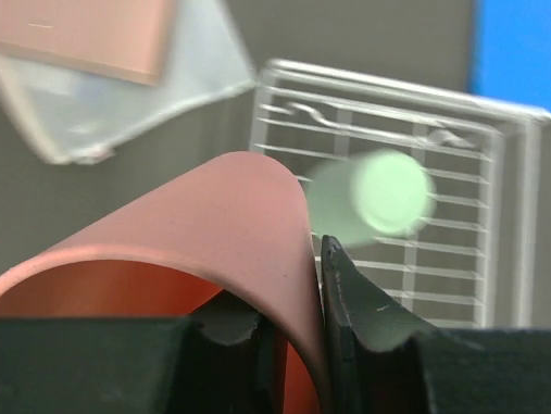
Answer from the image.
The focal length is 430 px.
Q: how far away is the green cup at (379, 197) from the pink cup at (211, 235)
(in centimetres)
A: 21.3
Q: Based on this photo, what's the distance between the surface at (440, 288) and the surface at (496, 164) (centimetres)?
A: 16.5
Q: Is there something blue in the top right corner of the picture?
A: Yes, there is a blue object in the top right corner.
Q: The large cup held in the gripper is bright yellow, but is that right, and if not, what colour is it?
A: Pink
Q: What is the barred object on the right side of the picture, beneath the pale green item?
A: A wire rack
Q: Find out if the pink cup at (211, 235) is farther than 5.6 centimeters from the camera
True or false?
A: True.
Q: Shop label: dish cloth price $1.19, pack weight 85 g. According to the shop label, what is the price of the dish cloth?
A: $1.19
